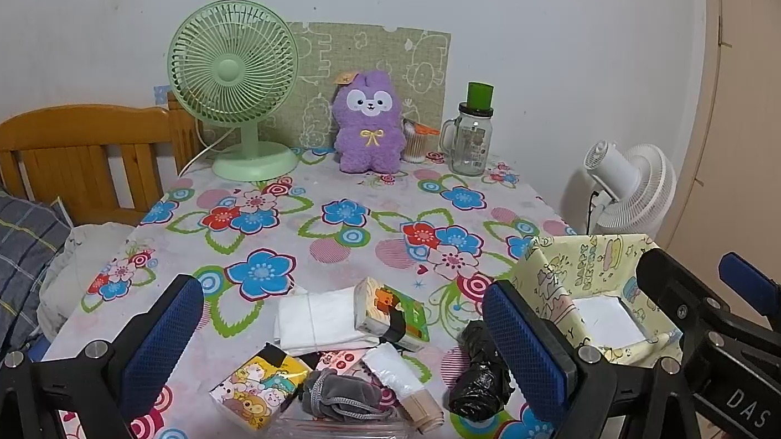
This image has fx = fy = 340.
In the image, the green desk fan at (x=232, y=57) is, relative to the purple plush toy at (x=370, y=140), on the left.
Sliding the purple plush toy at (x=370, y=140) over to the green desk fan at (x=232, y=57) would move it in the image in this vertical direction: up.
